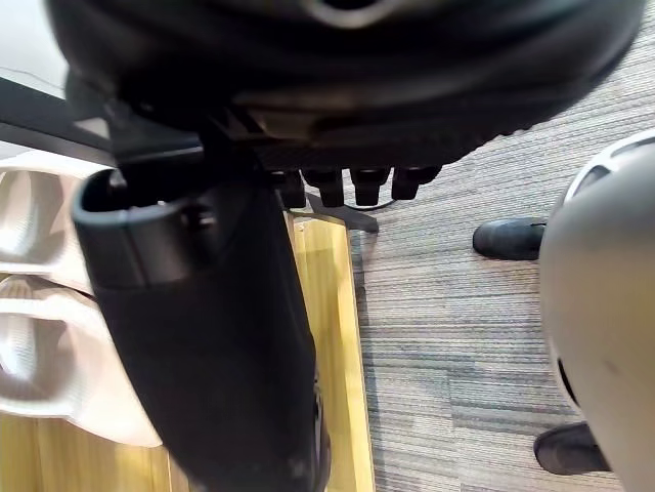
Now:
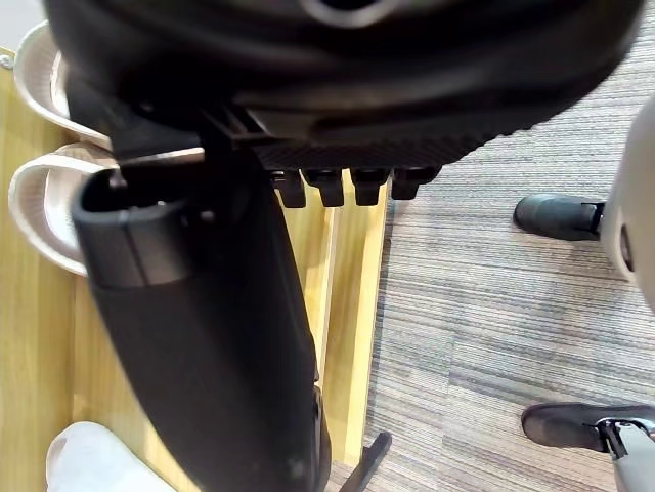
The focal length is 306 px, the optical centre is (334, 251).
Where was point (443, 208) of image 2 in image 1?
[407, 249]
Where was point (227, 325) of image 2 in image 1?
on the gripper
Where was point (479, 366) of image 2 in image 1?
[479, 401]
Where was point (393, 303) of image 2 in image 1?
[380, 351]
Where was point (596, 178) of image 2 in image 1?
[539, 198]
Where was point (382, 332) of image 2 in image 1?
[375, 383]
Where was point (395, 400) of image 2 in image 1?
[404, 454]
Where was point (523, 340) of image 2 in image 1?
[515, 367]
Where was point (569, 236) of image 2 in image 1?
[528, 256]
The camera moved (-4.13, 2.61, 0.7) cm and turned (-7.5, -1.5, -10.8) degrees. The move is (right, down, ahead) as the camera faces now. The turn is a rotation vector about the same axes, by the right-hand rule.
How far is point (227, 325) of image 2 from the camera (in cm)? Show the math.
Match in image 1: it moves with the camera, so can't triangulate
Estimated depth ≈ 4.8 cm
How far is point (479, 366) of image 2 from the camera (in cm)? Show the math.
Match in image 1: (479, 401)
Lens distortion: small
With the camera's turn undone = (479, 401) rotated by (7.5, 1.5, 10.8) degrees = (454, 379)
Disparity in x = 454 - 479 = -25 px
Pixels from centre = 454 - 334 = 120 px
Depth = (focal length * move right - pixels from centre * move ahead) / disparity = (306 * (-4.13) - 120 * 0.7) / (-25) = (-1263.78 - 84) / (-25) = -1347.78 / (-25) = 53.9 cm
